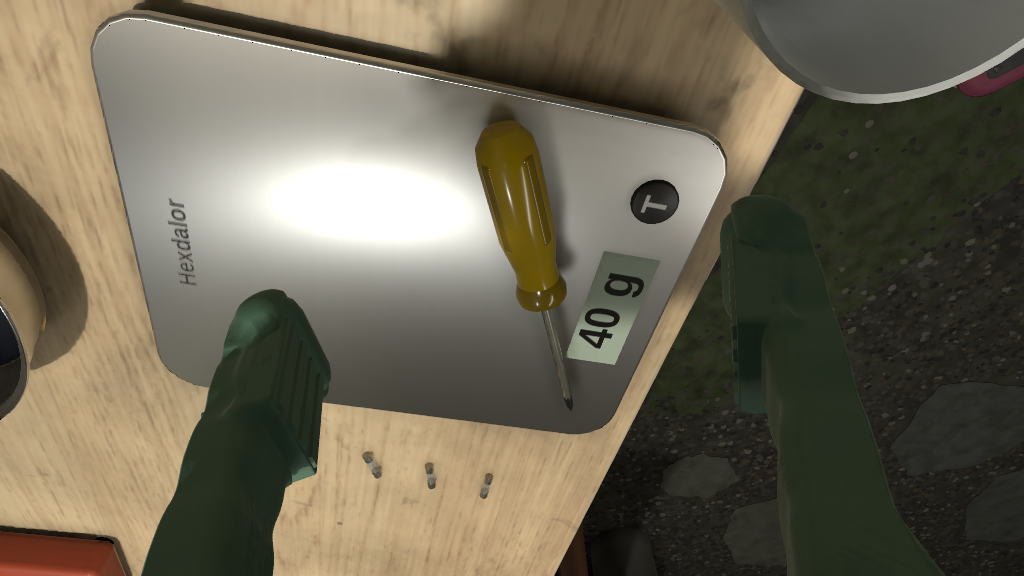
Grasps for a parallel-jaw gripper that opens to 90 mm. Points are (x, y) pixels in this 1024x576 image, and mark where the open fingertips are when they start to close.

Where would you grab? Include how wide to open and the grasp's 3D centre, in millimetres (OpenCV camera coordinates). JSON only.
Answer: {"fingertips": [[466, 223], [582, 200]], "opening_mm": 44, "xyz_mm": [4, -28, 210]}

